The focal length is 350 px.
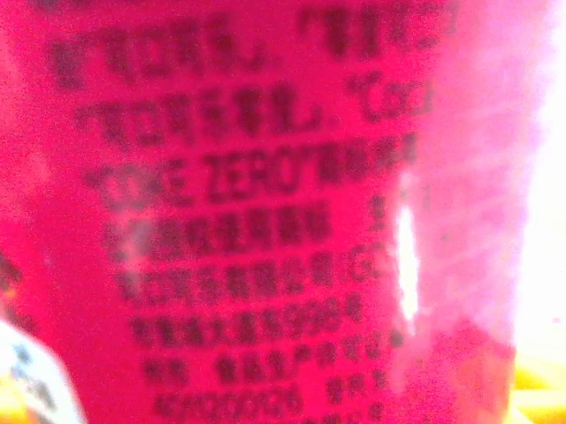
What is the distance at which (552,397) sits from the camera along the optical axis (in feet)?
0.187
